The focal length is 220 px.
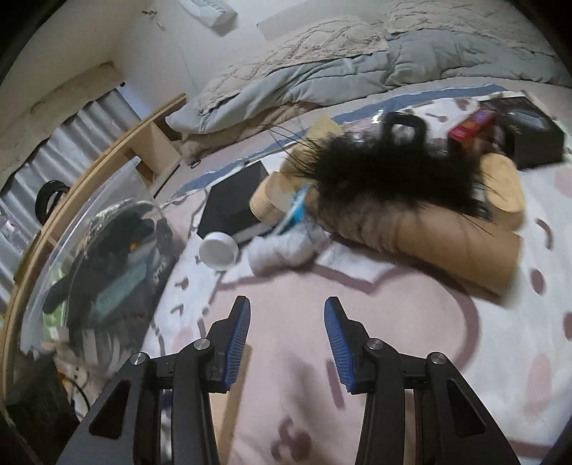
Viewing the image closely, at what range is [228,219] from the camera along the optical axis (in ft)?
0.837

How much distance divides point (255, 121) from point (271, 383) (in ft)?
2.327

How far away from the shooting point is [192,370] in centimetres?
6.1

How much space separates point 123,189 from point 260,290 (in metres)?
0.282

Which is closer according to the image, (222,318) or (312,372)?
(312,372)

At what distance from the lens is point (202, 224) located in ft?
0.905

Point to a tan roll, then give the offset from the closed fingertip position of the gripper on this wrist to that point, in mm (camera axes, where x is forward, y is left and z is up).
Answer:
(446, 236), offset (-9, -105, 42)

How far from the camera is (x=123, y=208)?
28.1 centimetres

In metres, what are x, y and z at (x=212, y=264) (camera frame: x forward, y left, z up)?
(0.276, 0.099, -0.025)

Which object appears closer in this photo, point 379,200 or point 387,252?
point 379,200

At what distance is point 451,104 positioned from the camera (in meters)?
0.216

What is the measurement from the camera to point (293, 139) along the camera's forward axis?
40.3cm

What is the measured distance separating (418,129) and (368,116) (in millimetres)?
222

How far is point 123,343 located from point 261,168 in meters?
0.352

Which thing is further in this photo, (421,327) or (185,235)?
(185,235)

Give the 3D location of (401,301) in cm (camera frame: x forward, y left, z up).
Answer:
(14.5, -8.4, -4.2)

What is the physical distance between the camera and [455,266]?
12.2 cm

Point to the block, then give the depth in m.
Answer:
[232, 411], 0.145 m

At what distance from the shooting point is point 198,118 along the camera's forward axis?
64.4 cm
